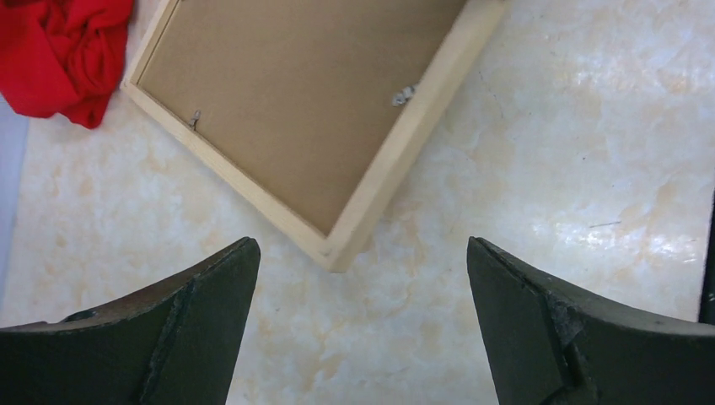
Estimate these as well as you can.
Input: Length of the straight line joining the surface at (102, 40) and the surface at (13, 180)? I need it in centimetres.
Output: 23.7 cm
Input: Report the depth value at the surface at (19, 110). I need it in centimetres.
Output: 37.8 cm
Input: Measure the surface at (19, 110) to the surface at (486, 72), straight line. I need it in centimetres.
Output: 46.6 cm
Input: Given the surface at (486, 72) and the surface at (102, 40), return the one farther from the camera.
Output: the surface at (102, 40)
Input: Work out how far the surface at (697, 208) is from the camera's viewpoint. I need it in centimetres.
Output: 24.0 cm
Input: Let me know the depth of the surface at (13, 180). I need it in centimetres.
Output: 46.4 cm
